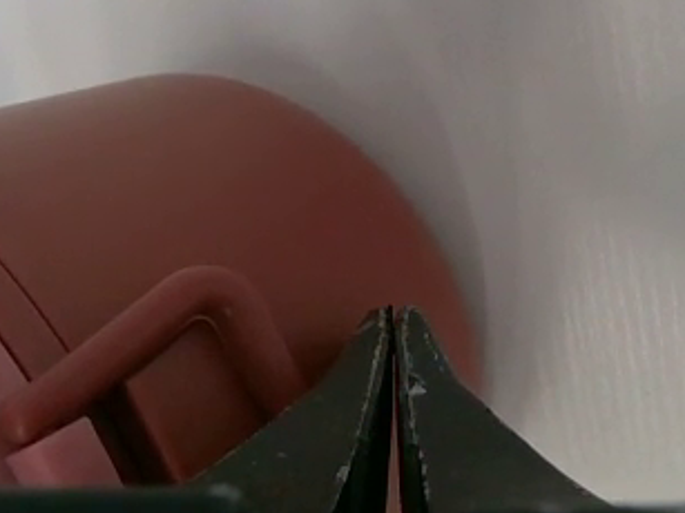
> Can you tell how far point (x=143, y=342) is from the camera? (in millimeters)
approx. 117 mm
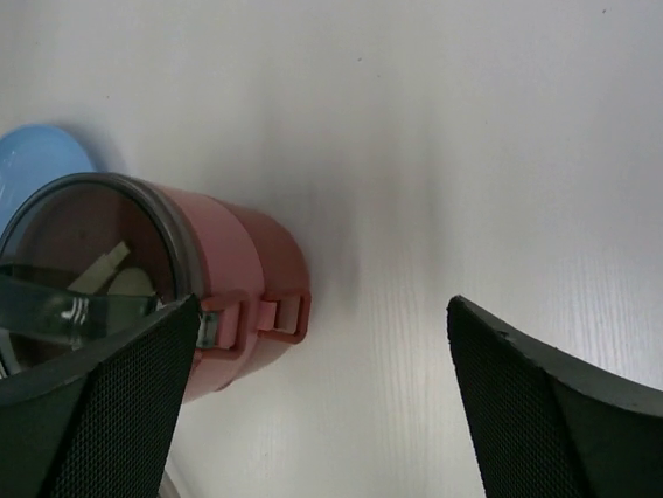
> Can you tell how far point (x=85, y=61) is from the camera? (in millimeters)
approx. 490 mm
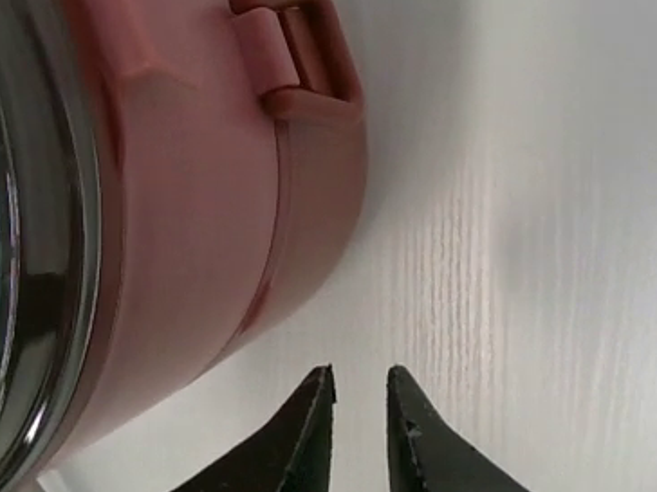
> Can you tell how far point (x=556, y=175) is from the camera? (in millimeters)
approx. 242 mm
